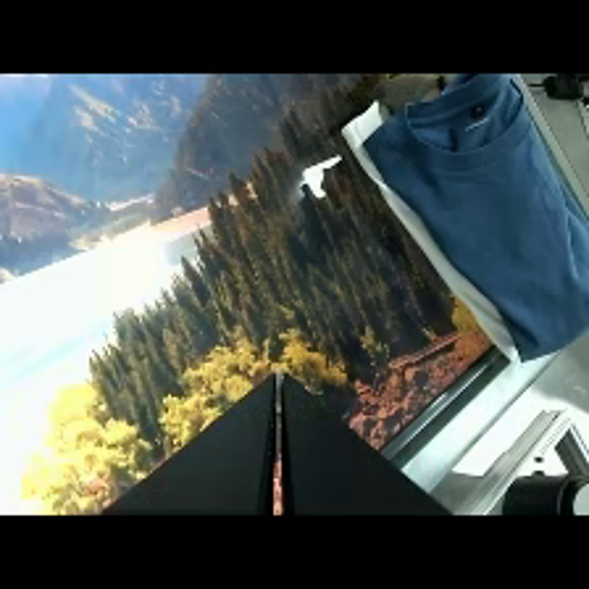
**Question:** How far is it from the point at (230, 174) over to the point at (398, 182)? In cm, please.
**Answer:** about 22 centimetres

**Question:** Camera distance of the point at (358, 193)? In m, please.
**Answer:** about 0.75 metres

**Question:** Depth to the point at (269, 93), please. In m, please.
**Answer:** about 0.72 metres

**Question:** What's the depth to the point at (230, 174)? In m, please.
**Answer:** about 0.66 metres

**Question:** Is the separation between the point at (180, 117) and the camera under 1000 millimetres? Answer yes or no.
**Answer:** yes

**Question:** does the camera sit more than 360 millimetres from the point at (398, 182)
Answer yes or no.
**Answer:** yes

